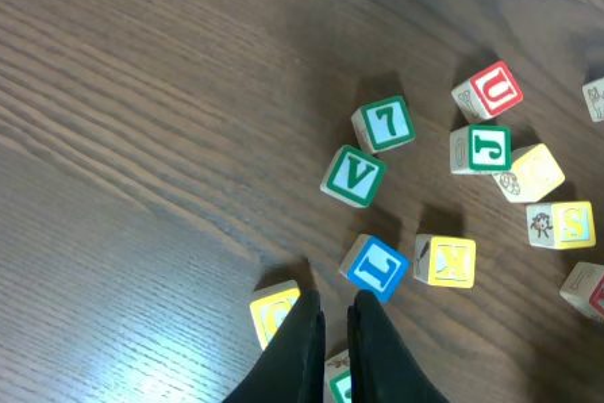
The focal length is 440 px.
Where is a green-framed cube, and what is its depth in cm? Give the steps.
Pixel: (385, 131)
Endpoints: (375, 102), (391, 148)
Size in the image = sqrt((391 - 375)**2 + (148 - 102)**2) = 49 px
True size ~ 3.1 cm
Depth = focal length * true size / size in the image = 440 * 3.1 / 49 = 27.8 cm
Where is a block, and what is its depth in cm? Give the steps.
Pixel: (373, 268)
Endpoints: (350, 251), (399, 282)
Size in the image = sqrt((399 - 350)**2 + (282 - 251)**2) = 58 px
True size ~ 3.5 cm
Depth = focal length * true size / size in the image = 440 * 3.5 / 58 = 26.6 cm
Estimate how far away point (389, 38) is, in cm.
31.7
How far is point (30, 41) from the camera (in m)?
0.279
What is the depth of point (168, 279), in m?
0.277
